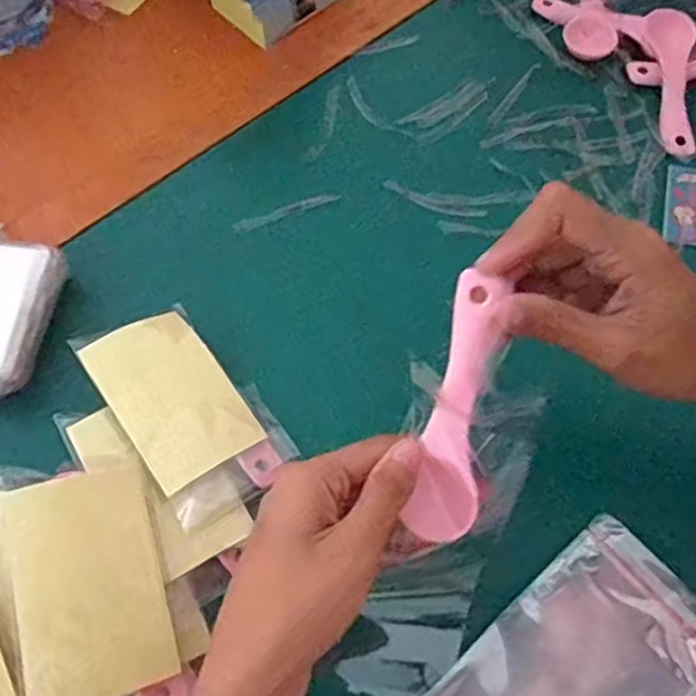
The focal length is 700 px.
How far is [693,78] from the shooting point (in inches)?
18.56

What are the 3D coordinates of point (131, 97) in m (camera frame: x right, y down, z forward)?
(-0.151, -0.175, 0.474)

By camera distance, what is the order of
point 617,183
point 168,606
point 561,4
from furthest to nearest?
point 561,4, point 617,183, point 168,606

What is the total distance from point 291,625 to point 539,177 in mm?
312

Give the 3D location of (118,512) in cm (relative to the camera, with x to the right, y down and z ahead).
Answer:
(-10.7, 7.5, 33.5)

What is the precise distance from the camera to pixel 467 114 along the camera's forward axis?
0.467 metres

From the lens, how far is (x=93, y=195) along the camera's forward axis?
0.442 metres

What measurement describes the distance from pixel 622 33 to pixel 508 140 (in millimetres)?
118

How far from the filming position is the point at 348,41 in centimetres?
49.0

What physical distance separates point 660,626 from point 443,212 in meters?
0.245

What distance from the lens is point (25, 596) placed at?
12.05 inches

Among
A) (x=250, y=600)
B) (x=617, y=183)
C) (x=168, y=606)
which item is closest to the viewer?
(x=250, y=600)

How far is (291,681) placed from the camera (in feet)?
0.853

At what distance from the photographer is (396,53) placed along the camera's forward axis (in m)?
0.490

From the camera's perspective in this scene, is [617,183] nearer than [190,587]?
No

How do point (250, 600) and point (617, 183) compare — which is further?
point (617, 183)

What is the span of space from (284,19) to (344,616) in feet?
1.284

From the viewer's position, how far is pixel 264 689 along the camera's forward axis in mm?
253

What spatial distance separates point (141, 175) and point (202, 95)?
0.075 m

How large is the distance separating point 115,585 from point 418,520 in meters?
0.137

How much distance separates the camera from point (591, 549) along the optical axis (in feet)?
1.083

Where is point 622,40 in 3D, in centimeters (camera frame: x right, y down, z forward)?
(19.2, -21.6, 47.7)
